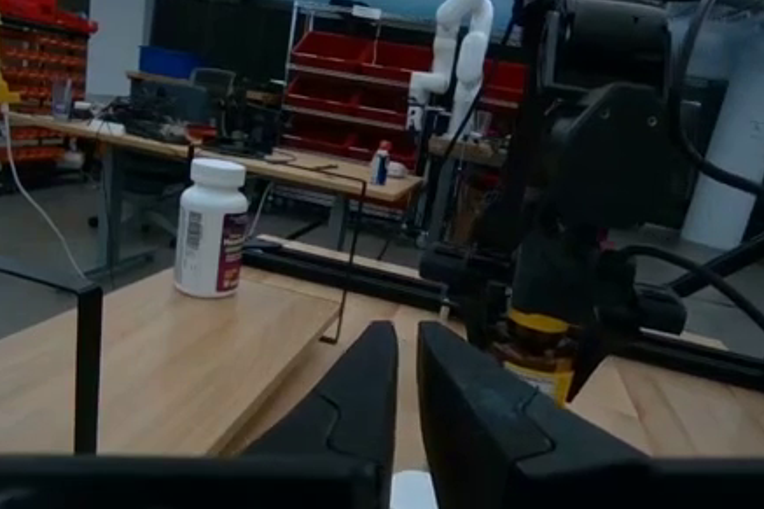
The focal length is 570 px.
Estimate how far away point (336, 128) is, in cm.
359.6
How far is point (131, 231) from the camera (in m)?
3.417
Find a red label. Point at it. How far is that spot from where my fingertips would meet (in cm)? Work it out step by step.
Where the fingertips would meet: pixel (415, 353), depth ≈ 11.0 cm
Red label: pixel (236, 219), depth ≈ 54.4 cm
Forward = object depth − fingertip depth = 54.4 − 11.0 = 43.4 cm
Right of the fingertips ≈ -13.1 cm
Down from the fingertips ≈ -5.2 cm
Straight-line distance = √(forward² + right² + down²) = √(43.4² + (-13.1)² + (-5.2)²) = 45.6 cm
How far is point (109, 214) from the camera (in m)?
2.853
